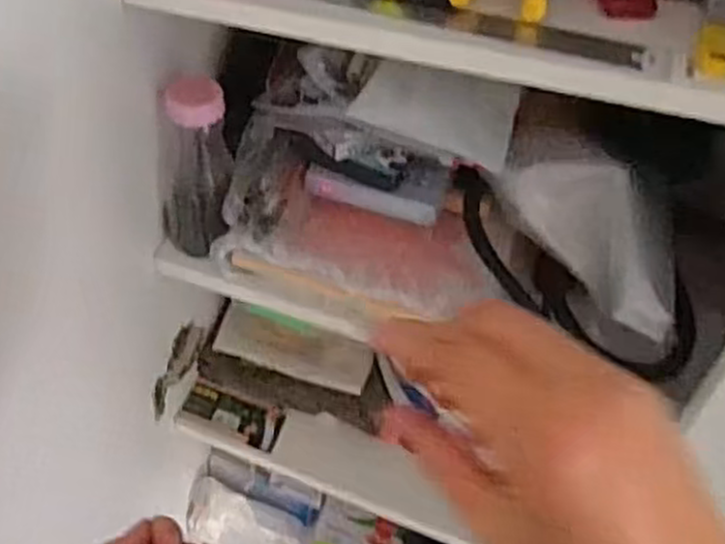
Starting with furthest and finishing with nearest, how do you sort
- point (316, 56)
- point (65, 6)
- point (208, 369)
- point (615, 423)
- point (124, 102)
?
point (208, 369), point (316, 56), point (124, 102), point (65, 6), point (615, 423)

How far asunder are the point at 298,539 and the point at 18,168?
78.8 cm

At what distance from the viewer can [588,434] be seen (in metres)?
0.26

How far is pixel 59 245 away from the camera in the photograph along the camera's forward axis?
0.49m

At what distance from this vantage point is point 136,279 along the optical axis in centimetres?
65.4

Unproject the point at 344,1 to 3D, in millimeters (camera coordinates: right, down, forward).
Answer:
(-13, -174, 485)

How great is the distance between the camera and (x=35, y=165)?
1.401ft

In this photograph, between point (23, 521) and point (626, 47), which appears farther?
point (23, 521)

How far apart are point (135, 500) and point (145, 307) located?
0.735 ft

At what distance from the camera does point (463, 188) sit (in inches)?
26.52

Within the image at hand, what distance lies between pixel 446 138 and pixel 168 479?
535 millimetres

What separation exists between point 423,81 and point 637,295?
20.8cm

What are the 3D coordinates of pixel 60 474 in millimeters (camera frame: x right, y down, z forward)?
(-245, 162, 611)

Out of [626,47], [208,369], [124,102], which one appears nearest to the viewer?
[626,47]

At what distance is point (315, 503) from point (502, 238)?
0.53 m

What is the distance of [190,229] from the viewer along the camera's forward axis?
660 millimetres

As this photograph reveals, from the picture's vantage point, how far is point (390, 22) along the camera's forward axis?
0.49m

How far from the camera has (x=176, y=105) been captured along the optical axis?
576 millimetres

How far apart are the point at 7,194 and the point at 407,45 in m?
0.26

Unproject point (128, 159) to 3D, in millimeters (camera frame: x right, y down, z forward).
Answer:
(-185, -89, 580)

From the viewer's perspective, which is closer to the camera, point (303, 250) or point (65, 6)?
point (65, 6)

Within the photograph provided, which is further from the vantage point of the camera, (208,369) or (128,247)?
(208,369)

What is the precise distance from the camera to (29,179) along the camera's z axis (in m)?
0.42
